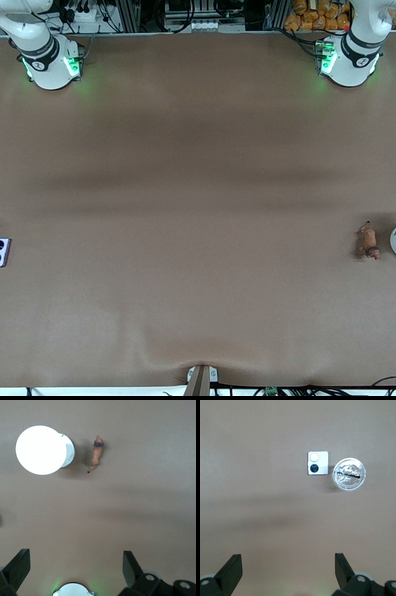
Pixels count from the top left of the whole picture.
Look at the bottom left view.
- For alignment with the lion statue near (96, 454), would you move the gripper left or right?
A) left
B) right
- B
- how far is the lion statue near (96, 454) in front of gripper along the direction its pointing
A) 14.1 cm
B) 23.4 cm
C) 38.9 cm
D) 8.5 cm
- C
